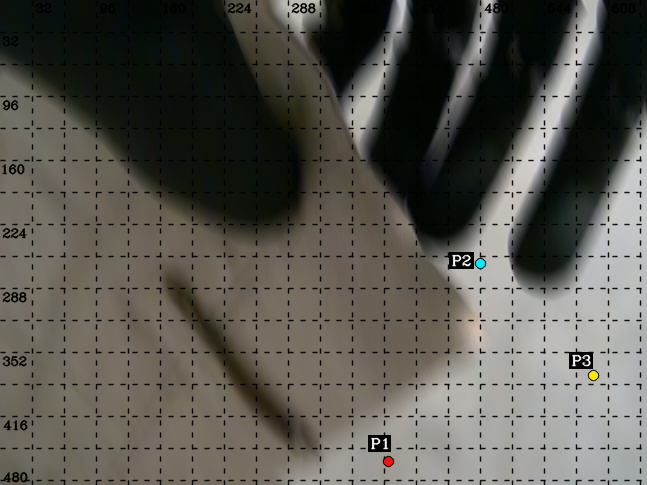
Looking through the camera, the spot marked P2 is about 60.0 cm away.
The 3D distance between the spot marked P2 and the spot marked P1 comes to 22.7 cm.
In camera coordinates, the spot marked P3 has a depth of 55.9 cm.
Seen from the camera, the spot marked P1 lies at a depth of 54.0 cm.
